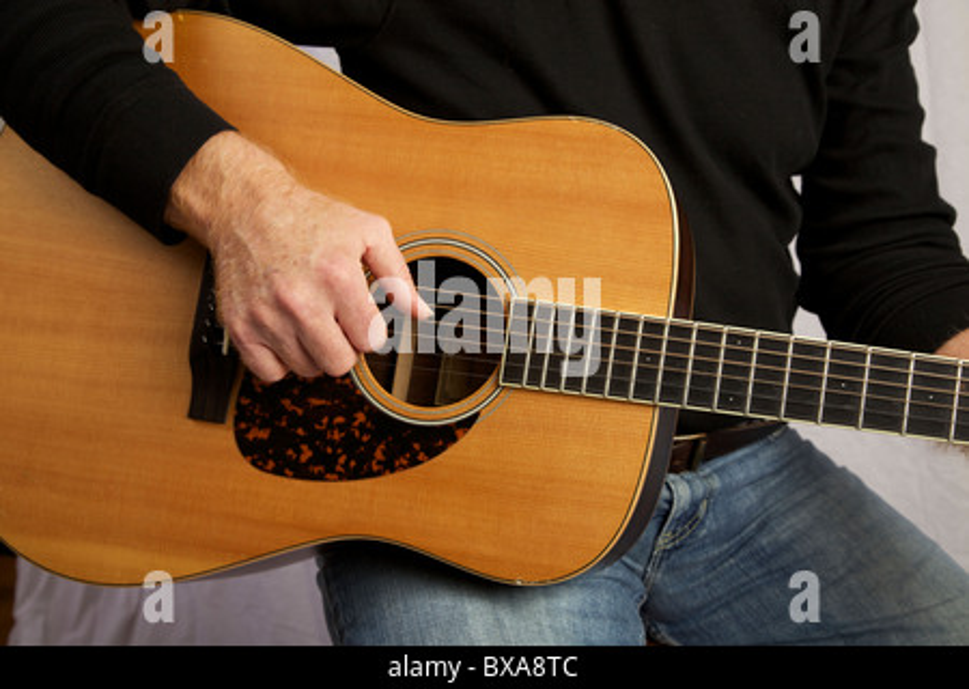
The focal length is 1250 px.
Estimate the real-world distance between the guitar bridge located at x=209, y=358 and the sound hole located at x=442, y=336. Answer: 0.160 m
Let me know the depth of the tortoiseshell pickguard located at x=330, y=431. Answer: 0.852 m
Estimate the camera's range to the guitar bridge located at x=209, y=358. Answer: 0.856 m
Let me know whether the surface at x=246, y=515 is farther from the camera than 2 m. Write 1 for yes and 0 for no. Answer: 0
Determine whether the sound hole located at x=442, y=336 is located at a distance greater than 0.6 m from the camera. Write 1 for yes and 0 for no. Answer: 1
